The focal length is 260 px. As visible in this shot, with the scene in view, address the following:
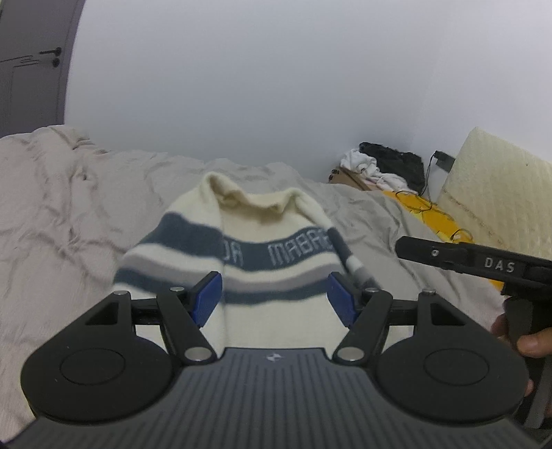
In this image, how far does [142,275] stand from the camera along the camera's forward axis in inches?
13.45

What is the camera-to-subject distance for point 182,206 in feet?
1.613

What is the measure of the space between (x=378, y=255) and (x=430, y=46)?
1.372 meters

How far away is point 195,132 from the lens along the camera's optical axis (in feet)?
3.977

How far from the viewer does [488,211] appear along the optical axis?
0.752 m

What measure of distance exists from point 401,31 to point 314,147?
0.894 m

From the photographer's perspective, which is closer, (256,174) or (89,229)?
(89,229)

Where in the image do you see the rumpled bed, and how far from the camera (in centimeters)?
(68, 214), 40.6 centimeters

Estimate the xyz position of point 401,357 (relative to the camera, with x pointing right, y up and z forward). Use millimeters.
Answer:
(33, -35, 55)

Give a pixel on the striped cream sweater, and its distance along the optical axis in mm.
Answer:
[272, 256], 522 mm

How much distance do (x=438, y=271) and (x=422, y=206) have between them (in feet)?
1.355

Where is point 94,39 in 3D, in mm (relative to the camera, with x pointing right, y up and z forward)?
(-942, 946, 813)

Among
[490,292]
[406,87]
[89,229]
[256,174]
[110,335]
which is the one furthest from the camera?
[406,87]

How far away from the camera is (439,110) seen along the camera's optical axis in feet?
3.850

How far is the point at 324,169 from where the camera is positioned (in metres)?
1.431

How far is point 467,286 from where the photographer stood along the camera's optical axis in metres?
0.530

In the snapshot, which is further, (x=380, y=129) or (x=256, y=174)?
(x=380, y=129)

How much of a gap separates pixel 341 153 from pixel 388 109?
39.3cm

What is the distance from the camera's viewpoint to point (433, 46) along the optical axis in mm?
1053
